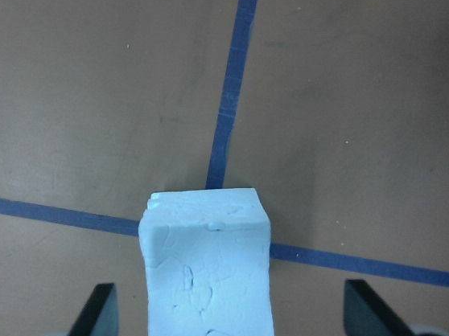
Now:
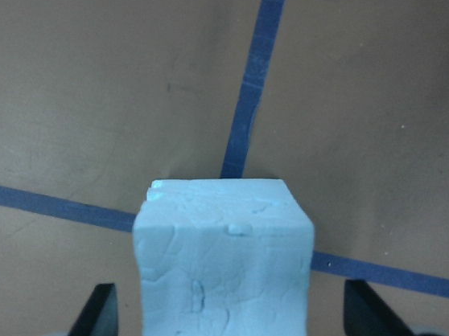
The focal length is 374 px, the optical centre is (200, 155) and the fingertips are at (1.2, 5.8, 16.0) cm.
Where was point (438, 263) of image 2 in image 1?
[385, 250]
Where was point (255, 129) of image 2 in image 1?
[230, 149]
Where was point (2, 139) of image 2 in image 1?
[30, 165]
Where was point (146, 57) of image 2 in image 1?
[142, 97]
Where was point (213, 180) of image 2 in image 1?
[199, 191]
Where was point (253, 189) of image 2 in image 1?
[230, 196]
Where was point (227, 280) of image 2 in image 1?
[209, 265]
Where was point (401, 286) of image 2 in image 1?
[356, 270]
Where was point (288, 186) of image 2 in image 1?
[258, 193]
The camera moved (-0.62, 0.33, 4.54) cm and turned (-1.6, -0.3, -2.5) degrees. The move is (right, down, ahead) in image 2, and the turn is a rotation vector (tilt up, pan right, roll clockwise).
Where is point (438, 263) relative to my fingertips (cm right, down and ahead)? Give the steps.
Same point in image 1: (385, 250)
Lens distortion: small
With the camera's turn undone = (385, 250) rotated by (1.6, 0.3, 2.5) degrees = (382, 247)
Shift in x = 382 - 438 = -56 px
Pixels from centre = 382 - 200 = 182 px
Depth = (focal length * move right - pixels from centre * move ahead) / shift = (374 * (-0.62) - 182 * 4.54) / (-56) = (-231.88 - 826.28) / (-56) = -1058.16 / (-56) = 18.9 cm
Right of the camera = (x - centre x) * depth / focal length = (438 - 200) * 18.9 / 374 = 12.0 cm
Down from the camera = (y - centre y) * depth / focal length = (263 - 155) * 18.9 / 374 = 5.5 cm
From the fingertips = (right, down, depth) - fingertips = (12.0, 5.5, 18.9) - (1.2, 5.8, 16.0) = (10.8, -0.3, 2.9) cm
Is that point where the fingertips would close? no
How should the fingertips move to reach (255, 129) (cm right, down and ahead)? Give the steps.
Same point in image 1: (230, 149)
Lens distortion: small
With the camera's turn undone = (230, 149) rotated by (1.6, 0.3, 2.5) degrees = (232, 140)
Shift in x = 232 - 255 = -23 px
Pixels from centre = 232 - 200 = 32 px
Depth = (focal length * move right - pixels from centre * move ahead) / shift = (374 * (-0.62) - 32 * 4.54) / (-23) = (-231.88 - 145.28) / (-23) = -377.16 / (-23) = 16.4 cm
Right of the camera = (x - centre x) * depth / focal length = (255 - 200) * 16.4 / 374 = 2.4 cm
Down from the camera = (y - centre y) * depth / focal length = (129 - 155) * 16.4 / 374 = -1.1 cm
From the fingertips = (right, down, depth) - fingertips = (2.4, -1.1, 16.4) - (1.2, 5.8, 16.0) = (1.2, -6.9, 0.4) cm
Is that point where the fingertips would close? no
